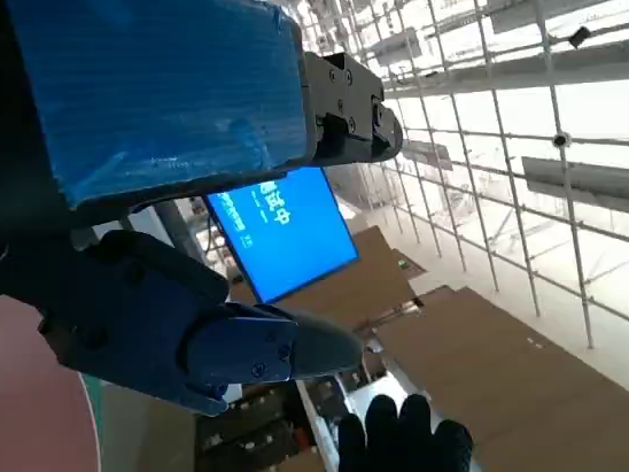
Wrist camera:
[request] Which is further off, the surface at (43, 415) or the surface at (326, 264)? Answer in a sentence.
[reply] Between the surface at (43, 415) and the surface at (326, 264), the object deeper in the scene is the surface at (326, 264).
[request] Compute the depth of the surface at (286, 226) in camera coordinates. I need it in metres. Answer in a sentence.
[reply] The distance from the camera to the surface at (286, 226) is 1.32 m.
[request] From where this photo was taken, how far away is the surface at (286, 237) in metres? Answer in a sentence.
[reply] From where the picture was taken, the surface at (286, 237) is about 1.33 m away.
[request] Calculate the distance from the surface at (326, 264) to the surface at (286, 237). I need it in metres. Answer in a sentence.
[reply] The distance from the surface at (326, 264) to the surface at (286, 237) is 0.15 m.
